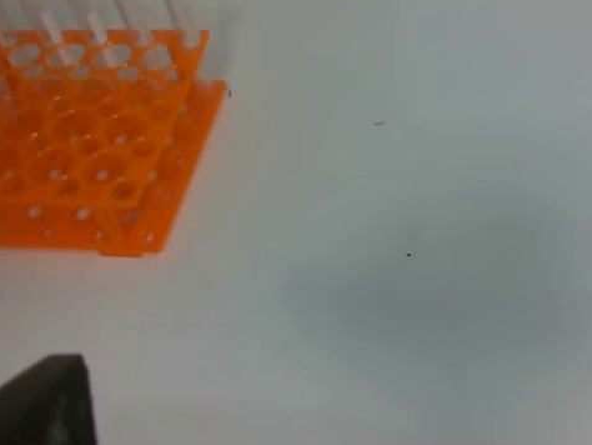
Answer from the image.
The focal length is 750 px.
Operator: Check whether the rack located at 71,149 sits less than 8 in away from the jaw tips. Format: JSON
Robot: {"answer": false}
